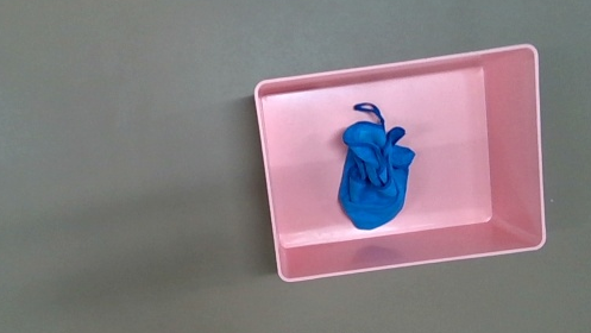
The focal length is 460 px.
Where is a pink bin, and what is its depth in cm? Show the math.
Pixel: (466, 108)
Endpoints: (268, 181), (540, 145)
Span in pixels = √((540 − 268)² + (181 − 145)²) = 274 px
Actual span ≈ 33.1 cm
Depth = focal length × actual span ÷ span in pixels = 460 × 33.1 ÷ 274 = 55.6 cm
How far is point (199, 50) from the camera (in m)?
0.608
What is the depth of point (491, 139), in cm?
61.2
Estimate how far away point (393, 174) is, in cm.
59.6
